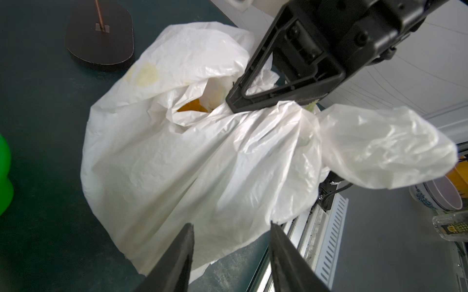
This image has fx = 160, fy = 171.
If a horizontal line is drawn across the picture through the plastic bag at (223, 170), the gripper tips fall below it.
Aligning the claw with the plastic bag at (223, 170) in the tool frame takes 0.005m left and 0.024m up.
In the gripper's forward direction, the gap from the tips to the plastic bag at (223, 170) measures 0.024m.
